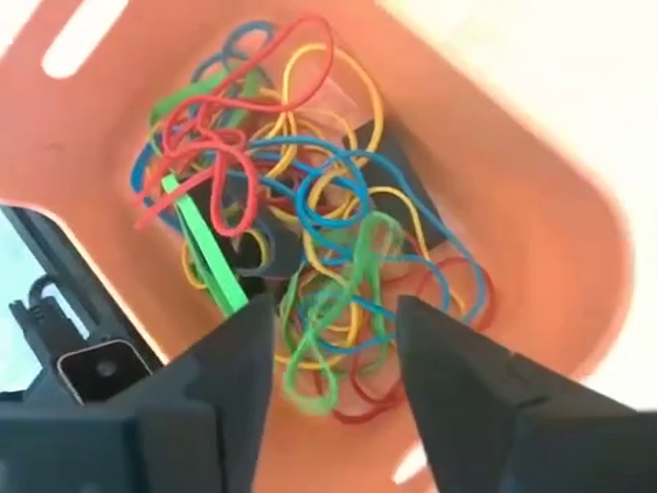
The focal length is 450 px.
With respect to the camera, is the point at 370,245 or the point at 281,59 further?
the point at 281,59

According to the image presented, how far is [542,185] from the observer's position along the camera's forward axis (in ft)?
0.418

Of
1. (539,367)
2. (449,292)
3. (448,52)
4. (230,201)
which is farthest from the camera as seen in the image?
(449,292)

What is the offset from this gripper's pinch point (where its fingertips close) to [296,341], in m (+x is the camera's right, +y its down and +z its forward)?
(-0.017, 0.023, 0.086)

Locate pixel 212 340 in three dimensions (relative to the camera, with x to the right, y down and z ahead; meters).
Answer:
(-0.021, 0.017, 0.078)

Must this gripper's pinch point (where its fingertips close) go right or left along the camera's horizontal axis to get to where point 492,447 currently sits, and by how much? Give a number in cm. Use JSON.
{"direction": "right", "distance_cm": 2.3}

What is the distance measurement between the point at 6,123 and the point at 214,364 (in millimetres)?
160

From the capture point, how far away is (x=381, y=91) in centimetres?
17.6

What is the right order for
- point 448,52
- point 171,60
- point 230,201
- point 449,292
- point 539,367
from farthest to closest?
1. point 171,60
2. point 449,292
3. point 230,201
4. point 448,52
5. point 539,367

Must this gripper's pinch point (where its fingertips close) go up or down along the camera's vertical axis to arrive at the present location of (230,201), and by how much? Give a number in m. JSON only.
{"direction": "up", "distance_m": 0.035}

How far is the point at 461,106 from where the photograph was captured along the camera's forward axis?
0.132 metres

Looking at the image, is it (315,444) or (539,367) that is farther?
(315,444)

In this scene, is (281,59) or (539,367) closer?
(539,367)

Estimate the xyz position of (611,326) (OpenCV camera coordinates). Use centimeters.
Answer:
(6.5, 1.8, 10.7)

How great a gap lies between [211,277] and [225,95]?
3.28 inches

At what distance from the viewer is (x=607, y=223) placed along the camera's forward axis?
109 millimetres

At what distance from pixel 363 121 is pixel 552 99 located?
2.97 inches

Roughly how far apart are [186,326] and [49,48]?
0.122 m

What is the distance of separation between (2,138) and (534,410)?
198 millimetres

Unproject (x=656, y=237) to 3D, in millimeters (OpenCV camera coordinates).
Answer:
(122, -3, 176)

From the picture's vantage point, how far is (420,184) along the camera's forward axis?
181 millimetres

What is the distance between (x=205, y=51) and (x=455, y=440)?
205 mm

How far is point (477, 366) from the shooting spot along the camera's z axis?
73 millimetres

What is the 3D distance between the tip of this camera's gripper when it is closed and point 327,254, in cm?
6.1

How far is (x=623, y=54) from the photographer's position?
0.180 meters

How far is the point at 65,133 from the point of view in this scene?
7.38 inches

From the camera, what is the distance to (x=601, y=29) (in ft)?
0.598
